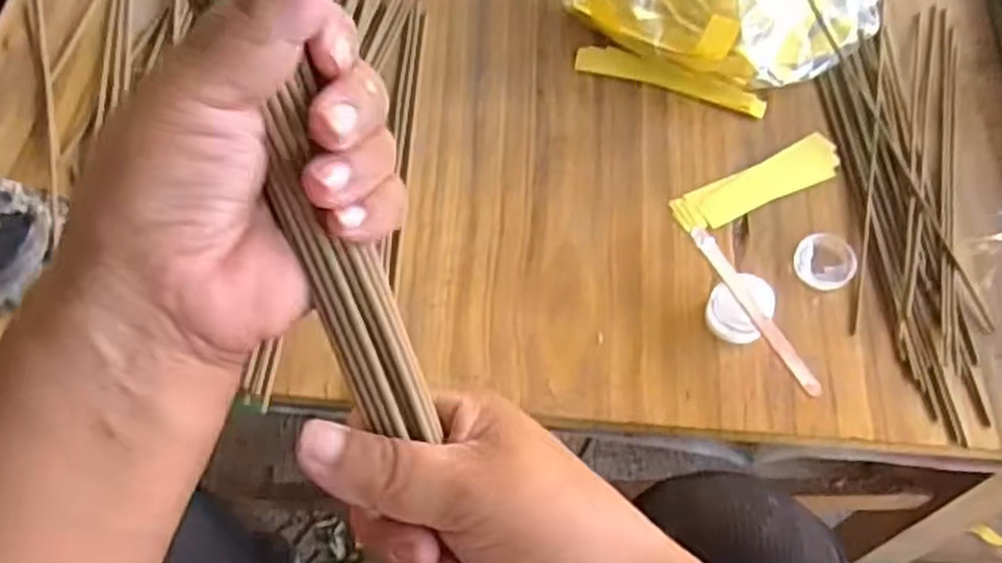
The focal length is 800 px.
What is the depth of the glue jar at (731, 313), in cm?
48.0
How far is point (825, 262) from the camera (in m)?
0.509
